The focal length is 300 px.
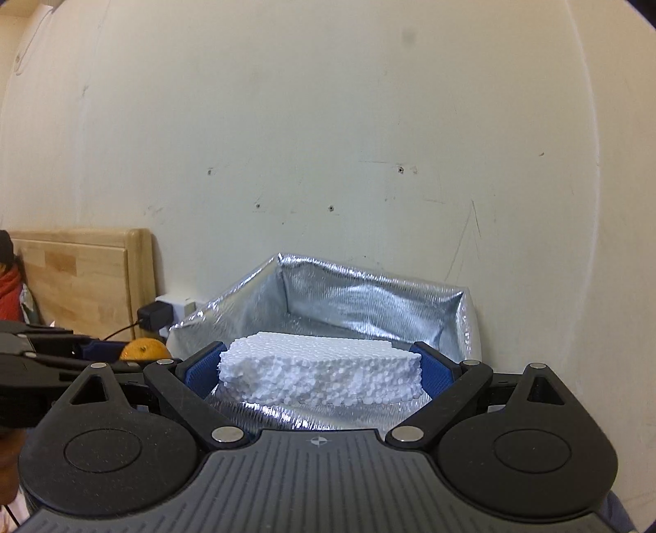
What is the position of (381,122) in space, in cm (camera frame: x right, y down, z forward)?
(9.5, -22.1, 40.0)

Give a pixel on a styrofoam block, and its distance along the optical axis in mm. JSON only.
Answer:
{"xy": [322, 371], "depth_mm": 111}

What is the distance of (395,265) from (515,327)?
221 mm

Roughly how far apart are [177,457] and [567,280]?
51.7cm

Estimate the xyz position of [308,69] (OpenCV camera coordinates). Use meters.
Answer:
(-0.013, -0.327, 0.411)

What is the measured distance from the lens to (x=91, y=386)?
68mm

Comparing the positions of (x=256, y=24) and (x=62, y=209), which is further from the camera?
(x=62, y=209)

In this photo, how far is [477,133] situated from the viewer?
35.9 cm

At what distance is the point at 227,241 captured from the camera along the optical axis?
20.84 inches

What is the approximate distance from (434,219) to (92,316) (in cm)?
80.9

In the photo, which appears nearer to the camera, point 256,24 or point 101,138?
point 256,24

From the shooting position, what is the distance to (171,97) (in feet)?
1.642

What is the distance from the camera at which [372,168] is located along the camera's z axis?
1.384 feet

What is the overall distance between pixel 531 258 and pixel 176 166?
643 millimetres

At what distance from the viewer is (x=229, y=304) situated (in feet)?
1.252

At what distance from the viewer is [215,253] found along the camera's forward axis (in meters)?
0.544

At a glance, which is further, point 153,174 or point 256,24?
point 153,174

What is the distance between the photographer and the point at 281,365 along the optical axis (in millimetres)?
111
